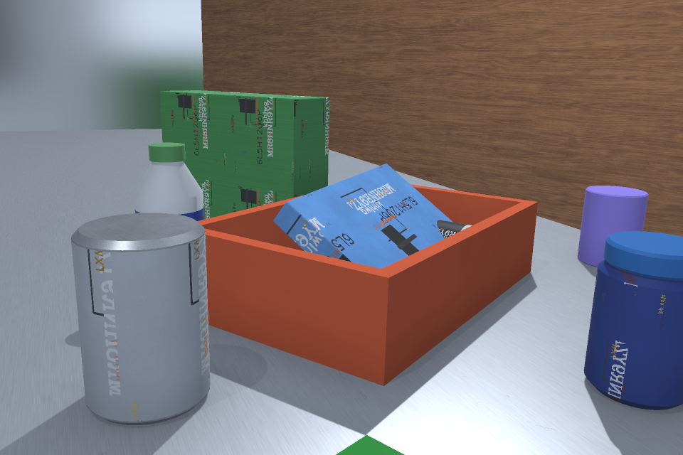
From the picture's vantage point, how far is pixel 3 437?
1.112ft

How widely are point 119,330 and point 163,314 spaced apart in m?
0.024

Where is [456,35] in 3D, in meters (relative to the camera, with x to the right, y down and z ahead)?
(0.753, -1.260, 4.030)

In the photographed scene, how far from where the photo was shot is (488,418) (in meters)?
0.369

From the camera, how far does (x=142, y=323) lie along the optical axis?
0.335m

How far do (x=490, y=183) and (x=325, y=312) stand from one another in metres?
3.790

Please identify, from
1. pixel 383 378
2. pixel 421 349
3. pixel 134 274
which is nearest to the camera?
pixel 134 274

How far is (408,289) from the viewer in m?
0.410

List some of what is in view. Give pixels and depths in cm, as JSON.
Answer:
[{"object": "cylinder", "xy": [608, 218], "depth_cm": 64.7}, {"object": "box", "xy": [249, 145], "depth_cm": 66.9}]

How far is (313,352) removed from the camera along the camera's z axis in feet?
1.423

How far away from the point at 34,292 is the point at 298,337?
27.1 cm

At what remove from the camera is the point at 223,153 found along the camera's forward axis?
0.694 metres

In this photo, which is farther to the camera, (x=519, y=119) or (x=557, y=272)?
(x=519, y=119)

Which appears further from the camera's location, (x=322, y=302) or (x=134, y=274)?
(x=322, y=302)

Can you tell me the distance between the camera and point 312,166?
0.665 m

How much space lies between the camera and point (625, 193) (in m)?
0.654

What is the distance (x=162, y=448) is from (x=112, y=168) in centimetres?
99.1

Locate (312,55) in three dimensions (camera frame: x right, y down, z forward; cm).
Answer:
(-22.7, -135.9, 484.6)
